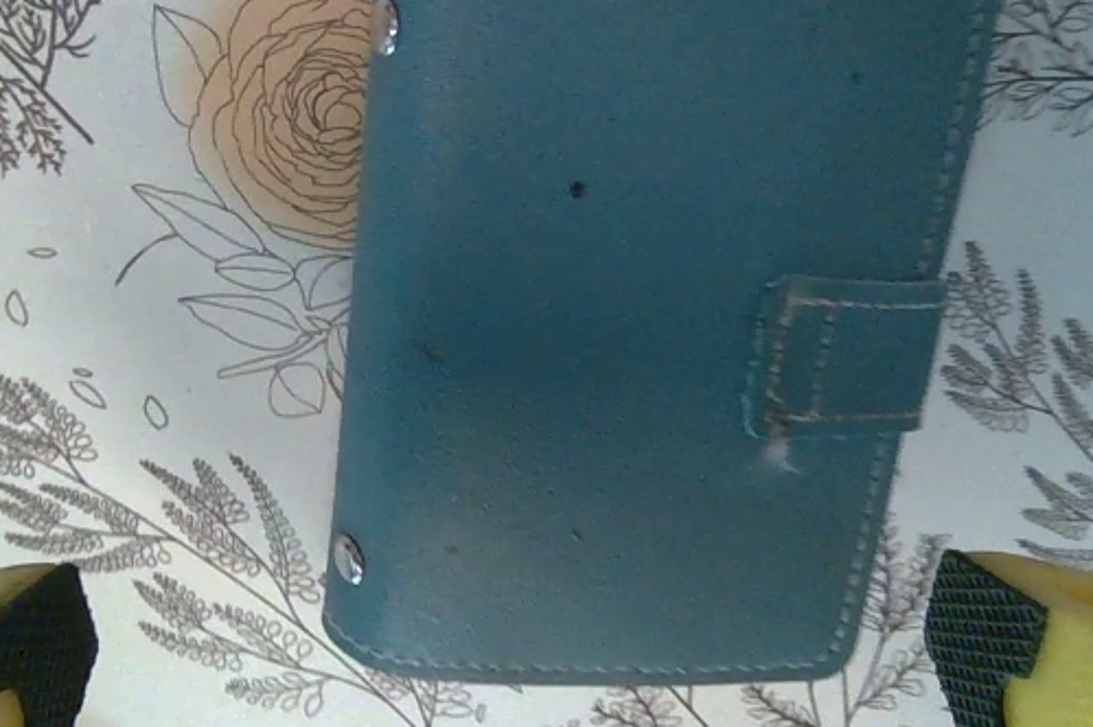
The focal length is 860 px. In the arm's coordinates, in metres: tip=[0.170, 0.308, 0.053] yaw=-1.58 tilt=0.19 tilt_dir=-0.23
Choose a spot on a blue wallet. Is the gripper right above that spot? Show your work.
Blue wallet: pixel (647, 298)
Spot straight below the gripper: (499, 493)
Offset right in the image ≈ 0.020 m
Offset up in the image ≈ 0.026 m
Image right, in the arm's axes = (cos(yaw), sin(yaw)) = (cos(-1.58), sin(-1.58)) = (-0.009, -1.000)
Image up, in the arm's axes = (-sin(yaw), cos(yaw)) = (1.000, -0.009)
Move = offset right · image right + offset up · image up = 0.020 · (-0.009, -1.000) + 0.026 · (1.000, -0.009) = (0.026, -0.020) m
New position = tip + move = (0.170, 0.308) + (0.026, -0.020) = (0.196, 0.288) m
Length of the move = √(0.026² + (-0.020)²) = 0.033 m
Lined up (within 0.02 m)? 0.033 ≥ 0.02, so no
